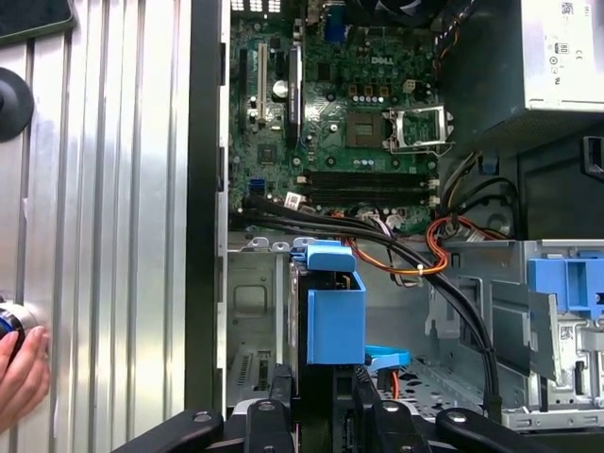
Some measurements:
Does the spot at (472, 302) appear deeper in the image than the spot at (415, 436)? Write 1 for yes and 0 for no. 1
If I'm looking through this camera, how far away is the spot at (24, 387)? 363mm
Would the spot at (60, 380) be more than 1000mm from the camera in this shot? Write 1 for yes and 0 for no. 0
From the camera, how far is the spot at (187, 403)? 242mm
What distance separates the spot at (469, 343) from the camera? 363mm
what depth is the spot at (389, 288) at 437mm
Based on this photo, what's the distance between the spot at (187, 403) and the spot at (472, 302)? 242mm
